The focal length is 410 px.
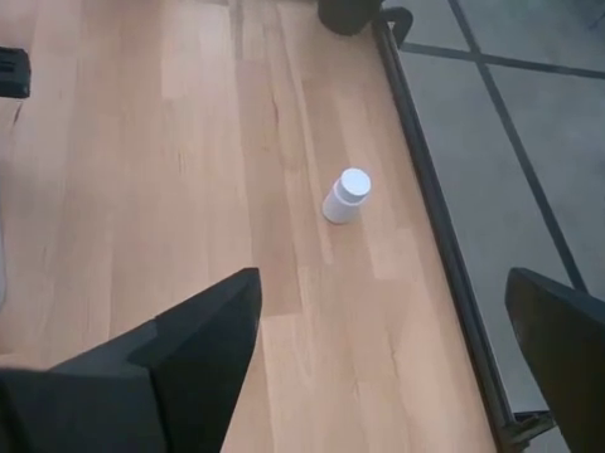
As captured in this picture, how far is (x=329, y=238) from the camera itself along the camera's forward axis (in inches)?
19.62

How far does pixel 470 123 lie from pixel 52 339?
203.2 cm

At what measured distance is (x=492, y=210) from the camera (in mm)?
1770

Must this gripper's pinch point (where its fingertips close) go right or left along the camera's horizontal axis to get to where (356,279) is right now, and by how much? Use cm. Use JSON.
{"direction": "right", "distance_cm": 4.5}

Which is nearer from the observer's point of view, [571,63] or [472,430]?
[472,430]

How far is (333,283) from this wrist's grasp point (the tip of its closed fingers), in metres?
0.370

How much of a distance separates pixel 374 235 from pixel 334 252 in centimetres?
6.2

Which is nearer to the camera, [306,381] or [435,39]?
[306,381]

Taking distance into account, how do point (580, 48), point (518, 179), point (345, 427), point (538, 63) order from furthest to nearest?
point (580, 48) > point (538, 63) > point (518, 179) > point (345, 427)

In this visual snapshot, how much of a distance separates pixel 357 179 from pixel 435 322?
200mm

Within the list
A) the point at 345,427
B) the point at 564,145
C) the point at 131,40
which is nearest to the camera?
the point at 345,427

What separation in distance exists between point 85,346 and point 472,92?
220.3 cm

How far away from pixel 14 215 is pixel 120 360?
1.448 ft

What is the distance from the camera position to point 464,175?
1824 millimetres

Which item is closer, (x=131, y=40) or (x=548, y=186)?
(x=131, y=40)

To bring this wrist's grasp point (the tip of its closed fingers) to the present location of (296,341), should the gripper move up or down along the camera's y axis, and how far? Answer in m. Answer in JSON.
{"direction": "down", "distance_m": 0.105}

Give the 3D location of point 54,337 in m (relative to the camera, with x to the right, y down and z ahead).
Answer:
(-0.223, 0.101, 0.387)

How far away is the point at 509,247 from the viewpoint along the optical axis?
1.708m

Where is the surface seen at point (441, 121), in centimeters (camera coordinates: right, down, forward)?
(69.1, -52.1, 194.4)

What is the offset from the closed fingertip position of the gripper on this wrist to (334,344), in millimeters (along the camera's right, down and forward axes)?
(16, 111, 336)

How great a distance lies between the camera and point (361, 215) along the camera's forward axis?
52.4cm

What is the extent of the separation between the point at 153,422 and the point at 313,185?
0.471 metres

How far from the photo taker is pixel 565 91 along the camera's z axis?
2.334 metres

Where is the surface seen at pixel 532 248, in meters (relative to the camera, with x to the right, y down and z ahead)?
(1.038, 0.100, 1.736)

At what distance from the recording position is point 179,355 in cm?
7.4

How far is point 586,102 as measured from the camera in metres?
2.340

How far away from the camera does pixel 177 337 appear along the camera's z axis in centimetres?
7.4
